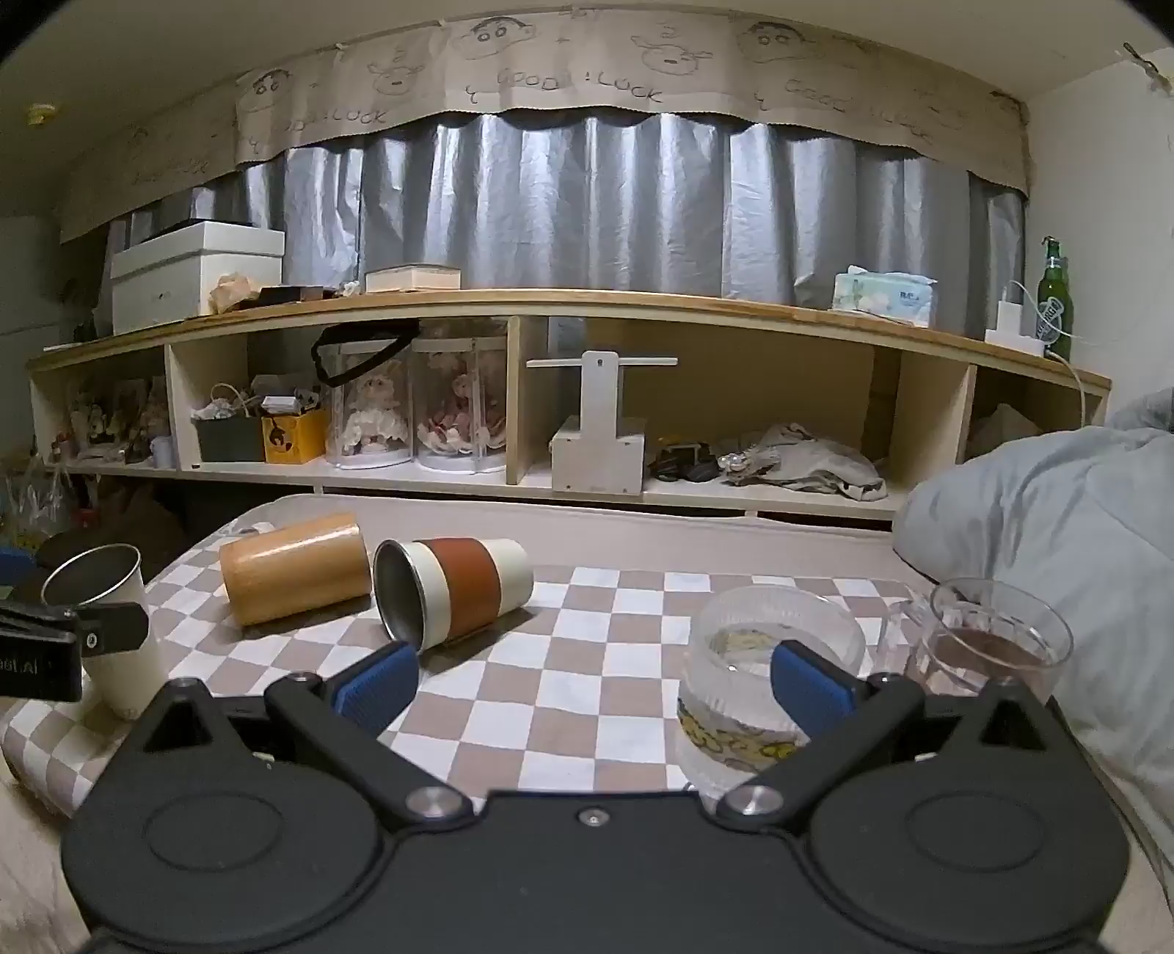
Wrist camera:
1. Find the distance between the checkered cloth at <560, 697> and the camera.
35 centimeters
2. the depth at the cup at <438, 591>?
36 centimeters
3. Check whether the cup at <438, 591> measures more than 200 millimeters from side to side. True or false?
false
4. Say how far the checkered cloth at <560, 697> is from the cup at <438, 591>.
11 centimeters
